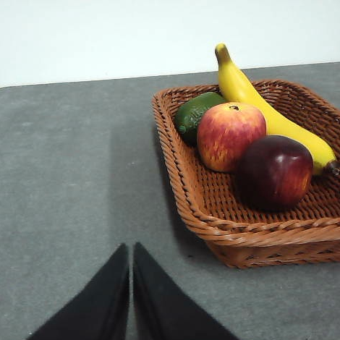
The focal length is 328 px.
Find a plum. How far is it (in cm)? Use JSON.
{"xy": [275, 172], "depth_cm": 26.7}
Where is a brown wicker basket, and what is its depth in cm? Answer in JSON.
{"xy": [184, 196], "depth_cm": 24.3}
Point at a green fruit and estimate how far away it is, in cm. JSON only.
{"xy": [194, 113], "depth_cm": 38.4}
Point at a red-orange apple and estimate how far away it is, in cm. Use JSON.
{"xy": [231, 134], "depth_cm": 31.8}
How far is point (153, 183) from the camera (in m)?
0.36
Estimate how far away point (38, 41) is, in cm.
65.6
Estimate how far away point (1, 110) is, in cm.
59.1
